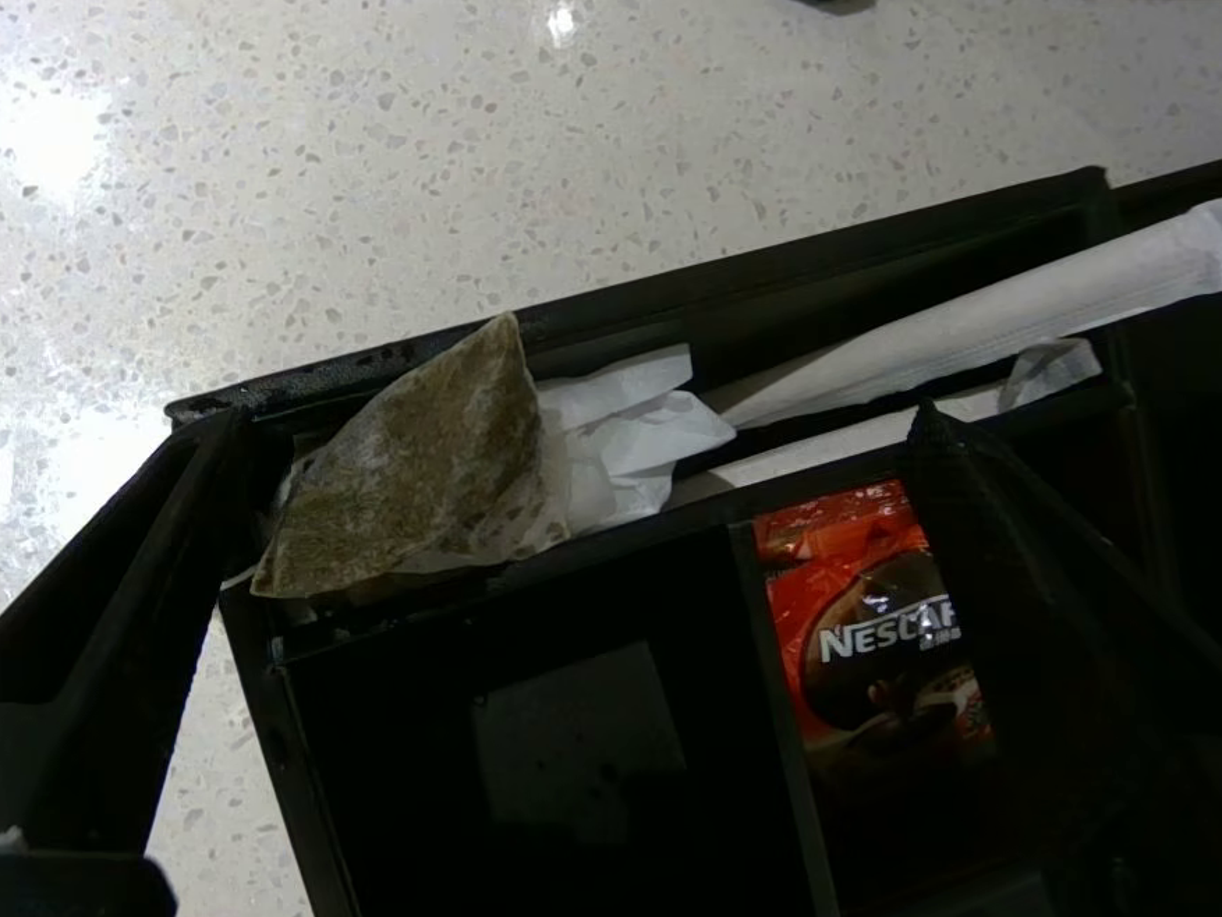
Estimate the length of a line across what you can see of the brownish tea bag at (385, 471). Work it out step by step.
Physical span ~ 3.7 cm
Opposite edges: (286, 499), (541, 428)
Span in pixels = sqrt((541 - 286)**2 + (499 - 428)**2) = 265 px
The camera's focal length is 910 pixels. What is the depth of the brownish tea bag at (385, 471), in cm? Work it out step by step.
Distance from the camera = focal length * physical span / span in pixels = 910 * 3.7 / 265 = 12.7 cm
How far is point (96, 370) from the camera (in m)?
0.214
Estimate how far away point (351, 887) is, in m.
0.139
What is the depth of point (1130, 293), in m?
0.150
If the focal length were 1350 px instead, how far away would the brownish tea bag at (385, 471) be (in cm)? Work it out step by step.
Distance from the camera = focal length * physical span / span in pixels = 1350 * 3.7 / 265 = 18.8 cm
